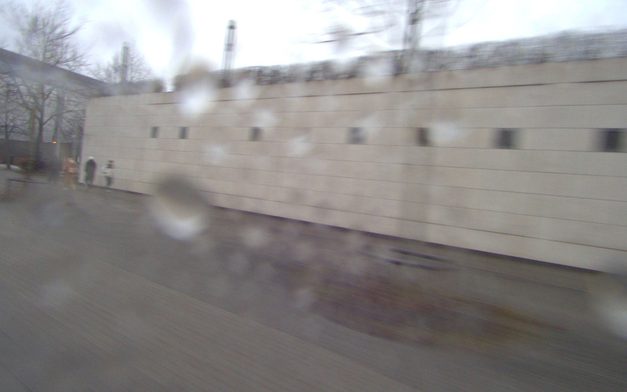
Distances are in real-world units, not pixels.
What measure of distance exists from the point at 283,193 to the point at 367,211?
3.76 m

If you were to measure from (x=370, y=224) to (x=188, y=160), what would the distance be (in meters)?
10.1

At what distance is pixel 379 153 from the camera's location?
12.4 metres

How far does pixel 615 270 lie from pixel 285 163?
10.8 m

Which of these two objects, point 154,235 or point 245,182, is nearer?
point 154,235

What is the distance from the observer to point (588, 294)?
6.76 m

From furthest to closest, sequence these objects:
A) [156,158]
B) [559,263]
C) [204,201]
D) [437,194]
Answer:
[156,158] > [204,201] > [437,194] > [559,263]

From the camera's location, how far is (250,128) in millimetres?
15464

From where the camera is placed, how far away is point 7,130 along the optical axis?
96.1 ft

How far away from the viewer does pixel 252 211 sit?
49.6 ft

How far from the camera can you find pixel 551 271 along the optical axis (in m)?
9.42

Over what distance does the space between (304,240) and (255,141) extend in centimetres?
709

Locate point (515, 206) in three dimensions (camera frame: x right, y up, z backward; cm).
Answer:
(587, -29, -1025)

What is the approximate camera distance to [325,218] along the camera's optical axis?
43.7 ft

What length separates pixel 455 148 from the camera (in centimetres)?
1114

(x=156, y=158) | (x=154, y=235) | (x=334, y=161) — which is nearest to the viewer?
(x=154, y=235)

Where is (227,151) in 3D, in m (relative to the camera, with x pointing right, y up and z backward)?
(-4.02, 2.00, -16.06)

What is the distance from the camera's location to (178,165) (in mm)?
17810

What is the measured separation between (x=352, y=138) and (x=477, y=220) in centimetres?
504

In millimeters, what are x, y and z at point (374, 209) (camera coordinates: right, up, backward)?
(2156, -471, -12345)

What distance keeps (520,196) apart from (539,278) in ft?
10.0

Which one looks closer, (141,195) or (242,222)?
(242,222)

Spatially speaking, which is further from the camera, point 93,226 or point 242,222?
point 242,222
